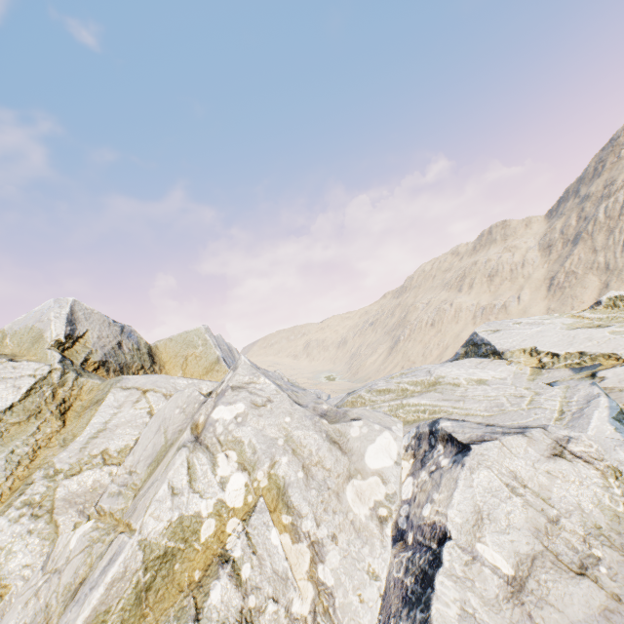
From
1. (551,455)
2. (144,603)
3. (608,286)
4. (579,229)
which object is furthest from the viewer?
(579,229)

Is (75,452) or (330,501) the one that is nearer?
(330,501)

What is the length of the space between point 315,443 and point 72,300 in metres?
12.9

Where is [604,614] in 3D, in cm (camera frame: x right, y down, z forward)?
(355, 367, 379)

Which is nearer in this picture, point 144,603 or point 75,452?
point 144,603

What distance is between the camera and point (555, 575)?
13.4 ft

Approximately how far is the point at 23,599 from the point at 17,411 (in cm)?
570

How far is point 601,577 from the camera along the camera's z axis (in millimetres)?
4035

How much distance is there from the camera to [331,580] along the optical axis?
13.9 feet

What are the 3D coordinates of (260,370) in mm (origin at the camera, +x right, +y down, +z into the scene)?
(-1432, 1650, 8727)

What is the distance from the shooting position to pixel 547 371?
12.0m

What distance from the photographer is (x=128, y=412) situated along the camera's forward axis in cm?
1019

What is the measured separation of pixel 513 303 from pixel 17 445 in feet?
227

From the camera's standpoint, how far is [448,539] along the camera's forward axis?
4492 mm

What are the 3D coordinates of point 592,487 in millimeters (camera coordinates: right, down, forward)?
(4285, 2675, 4770)

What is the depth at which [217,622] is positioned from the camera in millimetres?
4066

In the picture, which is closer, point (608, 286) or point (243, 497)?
point (243, 497)

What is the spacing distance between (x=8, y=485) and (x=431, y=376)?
48.7ft

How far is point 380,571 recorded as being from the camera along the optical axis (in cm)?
417

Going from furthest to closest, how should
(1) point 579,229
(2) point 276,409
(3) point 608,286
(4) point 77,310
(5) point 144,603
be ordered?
(1) point 579,229
(3) point 608,286
(4) point 77,310
(2) point 276,409
(5) point 144,603

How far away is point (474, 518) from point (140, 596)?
5.04 m

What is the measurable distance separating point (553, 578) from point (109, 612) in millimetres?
6019

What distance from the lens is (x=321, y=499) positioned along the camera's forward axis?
5.08 meters
